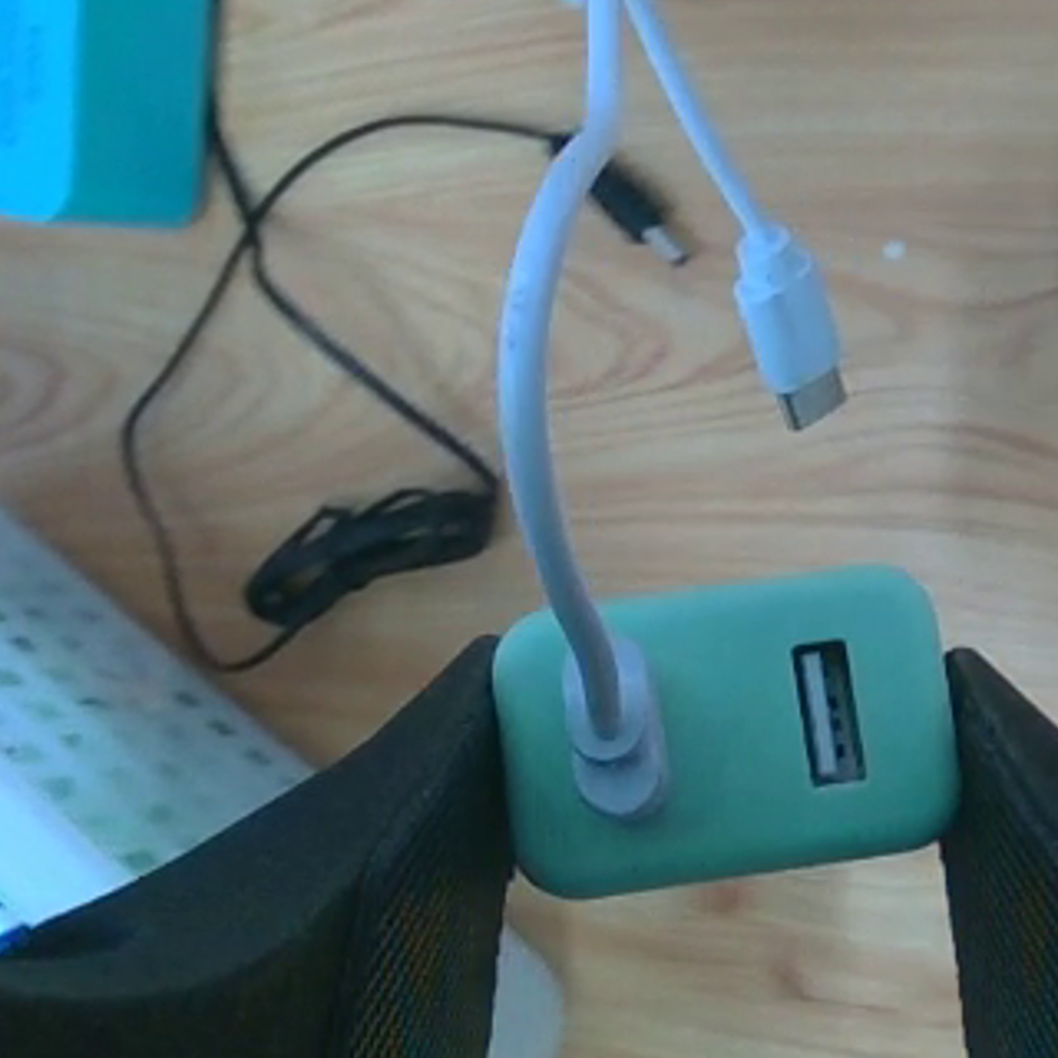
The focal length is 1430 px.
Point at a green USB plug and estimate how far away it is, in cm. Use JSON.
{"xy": [795, 662], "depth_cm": 12.4}
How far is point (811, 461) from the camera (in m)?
0.258
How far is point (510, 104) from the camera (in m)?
0.273
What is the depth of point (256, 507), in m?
0.311
